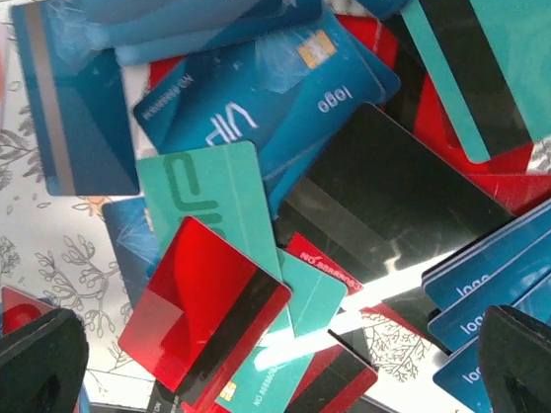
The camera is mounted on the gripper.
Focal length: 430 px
**Question:** Is the x-value of the red credit card at (212, 301) larger than that of the black card at (381, 205) in the image?
**Answer:** No

**Question:** If this photo were printed on thin paper and held up to a light, would the black card at (381, 205) look to the left or right of the red credit card at (212, 301) when seen from the front?
**Answer:** Right

**Question:** Rotate this image 180 degrees: would the red credit card at (212, 301) then appear higher than the black card at (381, 205)?
**Answer:** Yes

